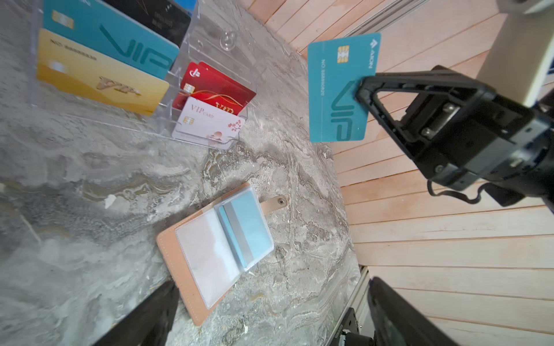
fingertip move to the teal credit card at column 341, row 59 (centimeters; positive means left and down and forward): [-6, -10, 12]
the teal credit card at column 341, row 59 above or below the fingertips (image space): above
